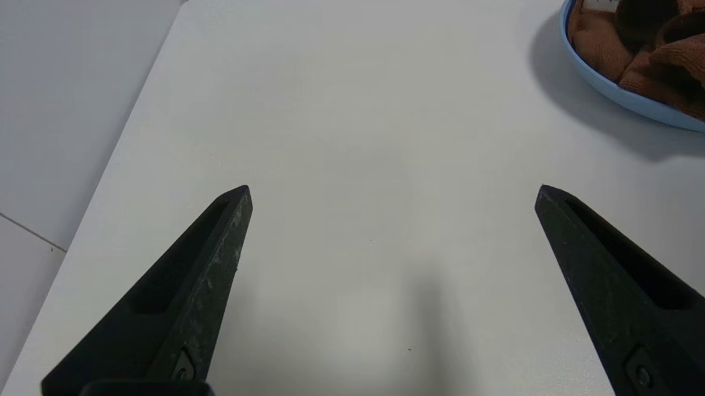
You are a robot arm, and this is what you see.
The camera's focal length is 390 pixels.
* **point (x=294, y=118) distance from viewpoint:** 12.7 inches.
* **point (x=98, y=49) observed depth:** 14.9 inches.
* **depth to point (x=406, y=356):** 7.3 inches.
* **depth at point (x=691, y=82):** 7.8 inches.
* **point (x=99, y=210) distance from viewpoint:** 12.4 inches.
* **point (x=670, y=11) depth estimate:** 8.7 inches.
